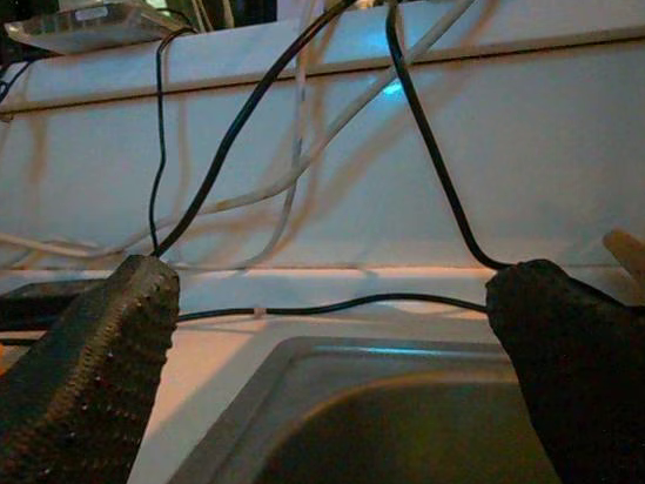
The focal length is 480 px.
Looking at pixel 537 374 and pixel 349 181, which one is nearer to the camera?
pixel 537 374

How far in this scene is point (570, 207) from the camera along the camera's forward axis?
0.34m

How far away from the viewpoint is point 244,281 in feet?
1.35

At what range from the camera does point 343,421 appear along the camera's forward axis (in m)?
0.28

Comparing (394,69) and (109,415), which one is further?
(394,69)

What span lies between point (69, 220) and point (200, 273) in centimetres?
13.8

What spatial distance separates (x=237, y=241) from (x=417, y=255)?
6.03 inches

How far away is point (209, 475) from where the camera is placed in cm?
21.4

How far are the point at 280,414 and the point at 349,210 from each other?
0.18 metres

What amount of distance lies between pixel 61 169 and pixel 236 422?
0.31 meters

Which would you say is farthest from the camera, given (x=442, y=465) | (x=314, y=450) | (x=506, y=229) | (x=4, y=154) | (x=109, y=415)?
(x=4, y=154)

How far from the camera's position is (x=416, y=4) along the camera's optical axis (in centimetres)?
31.5

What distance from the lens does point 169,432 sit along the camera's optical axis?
0.814ft

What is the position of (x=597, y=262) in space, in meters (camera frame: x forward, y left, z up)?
(0.347, -0.201, -0.015)

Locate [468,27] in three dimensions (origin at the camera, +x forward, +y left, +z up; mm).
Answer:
(313, -96, 142)

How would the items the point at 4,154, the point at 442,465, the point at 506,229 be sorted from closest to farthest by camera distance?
the point at 442,465
the point at 506,229
the point at 4,154

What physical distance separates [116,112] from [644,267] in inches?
15.77

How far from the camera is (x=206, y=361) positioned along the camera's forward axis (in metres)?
0.33

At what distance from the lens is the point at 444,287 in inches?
14.73

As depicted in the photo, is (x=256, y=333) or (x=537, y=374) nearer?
(x=537, y=374)

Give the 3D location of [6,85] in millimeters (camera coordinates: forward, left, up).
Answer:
(392, 268, 133)

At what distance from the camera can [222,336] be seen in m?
0.37

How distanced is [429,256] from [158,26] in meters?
0.28
